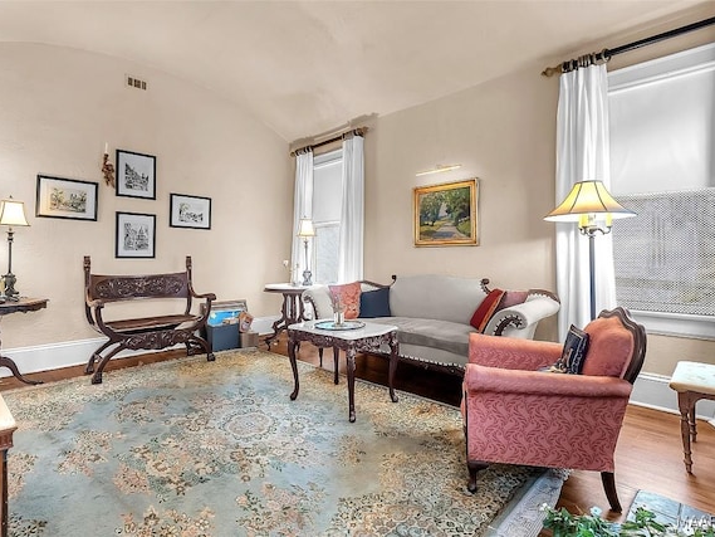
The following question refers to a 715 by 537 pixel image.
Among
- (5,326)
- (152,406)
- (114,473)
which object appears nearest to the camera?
(114,473)

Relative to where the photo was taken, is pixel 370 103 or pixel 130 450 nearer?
pixel 130 450

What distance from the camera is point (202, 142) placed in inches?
201

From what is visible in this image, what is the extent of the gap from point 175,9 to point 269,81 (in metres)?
1.33

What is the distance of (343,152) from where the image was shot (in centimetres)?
513

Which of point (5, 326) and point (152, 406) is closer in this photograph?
point (152, 406)

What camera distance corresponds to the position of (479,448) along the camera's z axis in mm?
1821

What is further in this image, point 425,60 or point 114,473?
point 425,60

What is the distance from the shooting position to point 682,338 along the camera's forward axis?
2908 millimetres

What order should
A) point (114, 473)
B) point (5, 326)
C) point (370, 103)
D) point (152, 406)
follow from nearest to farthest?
point (114, 473)
point (152, 406)
point (5, 326)
point (370, 103)

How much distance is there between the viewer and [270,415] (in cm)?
274

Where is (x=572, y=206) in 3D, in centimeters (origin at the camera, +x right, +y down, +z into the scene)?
(143, -41, 254)

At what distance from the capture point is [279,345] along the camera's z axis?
16.4ft

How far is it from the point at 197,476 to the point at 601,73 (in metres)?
4.09

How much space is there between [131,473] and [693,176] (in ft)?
13.6

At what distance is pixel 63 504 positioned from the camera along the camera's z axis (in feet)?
5.70

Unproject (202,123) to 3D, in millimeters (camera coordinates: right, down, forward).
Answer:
(-2065, -1929, 5083)

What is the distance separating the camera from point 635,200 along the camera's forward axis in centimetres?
310

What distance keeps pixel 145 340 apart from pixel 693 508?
4227 mm

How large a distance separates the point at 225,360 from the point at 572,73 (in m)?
4.37

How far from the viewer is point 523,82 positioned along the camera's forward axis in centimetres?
371

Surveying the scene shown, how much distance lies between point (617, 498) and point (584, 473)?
0.95 ft

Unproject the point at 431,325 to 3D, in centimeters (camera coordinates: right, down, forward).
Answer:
(72, 55, 370)
